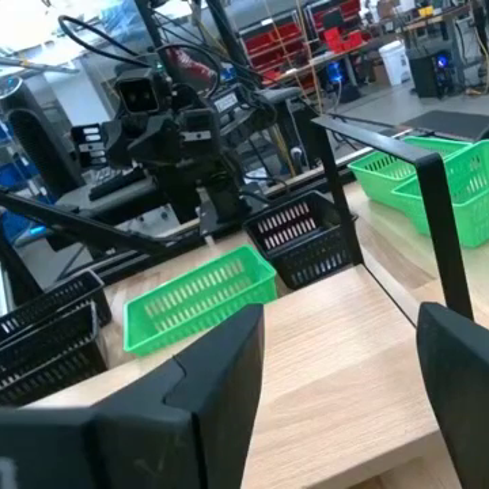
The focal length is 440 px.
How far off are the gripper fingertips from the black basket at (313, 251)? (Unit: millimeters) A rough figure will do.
392 mm

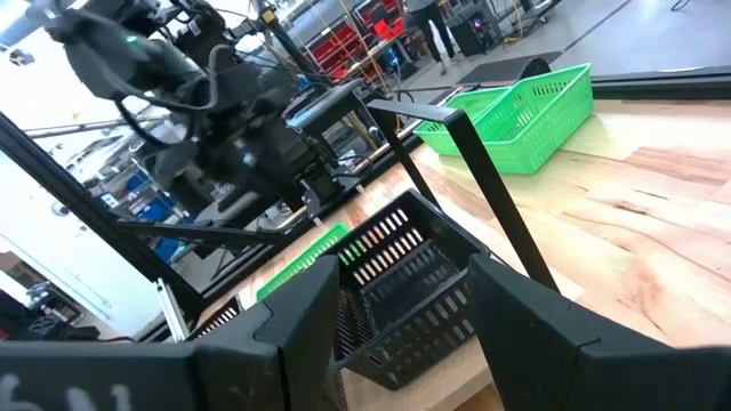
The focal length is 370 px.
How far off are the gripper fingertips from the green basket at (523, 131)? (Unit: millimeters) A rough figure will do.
370 mm

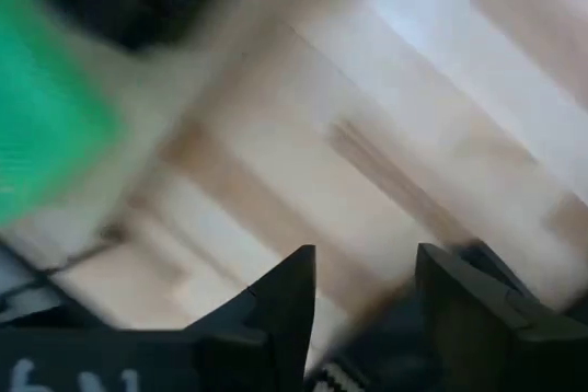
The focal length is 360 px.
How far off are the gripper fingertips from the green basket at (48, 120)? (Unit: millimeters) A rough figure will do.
252 mm

